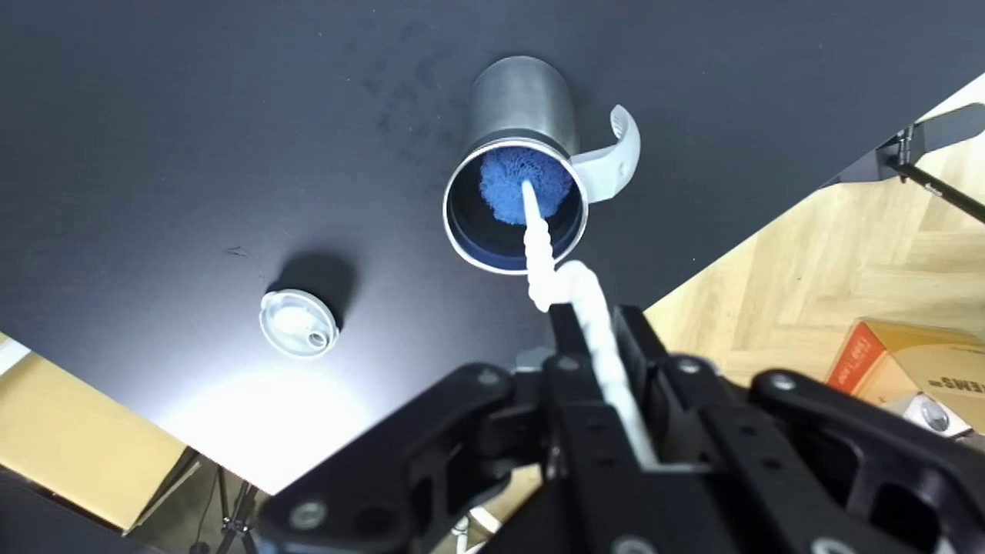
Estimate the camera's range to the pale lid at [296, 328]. 64.7 cm
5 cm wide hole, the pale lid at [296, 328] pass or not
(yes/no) no
